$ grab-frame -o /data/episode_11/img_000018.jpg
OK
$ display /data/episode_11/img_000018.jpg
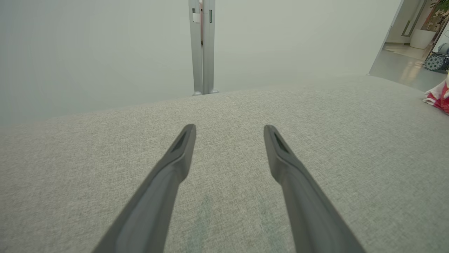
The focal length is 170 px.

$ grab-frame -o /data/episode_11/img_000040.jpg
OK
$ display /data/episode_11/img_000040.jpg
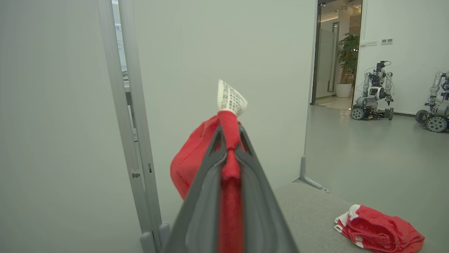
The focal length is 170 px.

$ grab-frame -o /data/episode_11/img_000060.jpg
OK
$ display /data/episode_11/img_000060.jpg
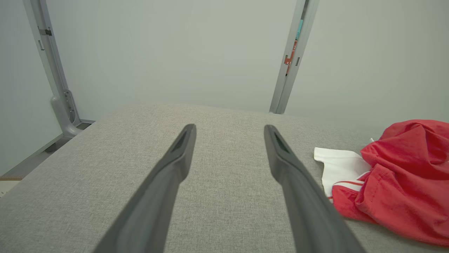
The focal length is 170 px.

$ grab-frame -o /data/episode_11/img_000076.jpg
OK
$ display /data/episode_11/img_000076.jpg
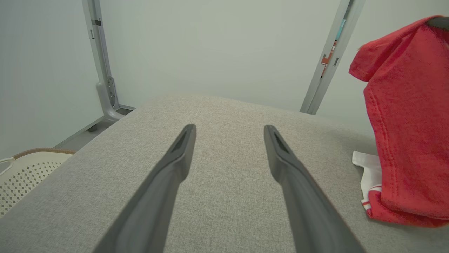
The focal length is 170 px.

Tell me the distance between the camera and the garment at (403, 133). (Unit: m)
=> 0.227 m
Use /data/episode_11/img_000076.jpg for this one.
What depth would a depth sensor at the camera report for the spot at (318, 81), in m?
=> 0.713 m
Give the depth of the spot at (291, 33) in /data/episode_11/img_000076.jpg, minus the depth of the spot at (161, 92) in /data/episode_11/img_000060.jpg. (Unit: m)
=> -0.139 m
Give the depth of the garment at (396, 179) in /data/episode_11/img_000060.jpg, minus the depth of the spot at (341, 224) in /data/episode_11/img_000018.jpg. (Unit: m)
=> 0.180 m
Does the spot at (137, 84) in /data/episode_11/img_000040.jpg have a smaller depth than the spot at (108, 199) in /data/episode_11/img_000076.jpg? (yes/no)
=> no
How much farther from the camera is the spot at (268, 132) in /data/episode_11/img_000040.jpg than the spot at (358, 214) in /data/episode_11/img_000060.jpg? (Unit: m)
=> 0.680 m
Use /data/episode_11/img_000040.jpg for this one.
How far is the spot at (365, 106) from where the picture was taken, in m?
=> 3.215 m
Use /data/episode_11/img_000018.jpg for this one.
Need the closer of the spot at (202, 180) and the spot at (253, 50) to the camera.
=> the spot at (202, 180)
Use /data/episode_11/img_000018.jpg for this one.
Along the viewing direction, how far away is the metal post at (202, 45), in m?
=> 0.561 m
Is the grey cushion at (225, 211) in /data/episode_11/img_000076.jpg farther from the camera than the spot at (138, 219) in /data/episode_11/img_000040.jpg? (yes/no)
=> no
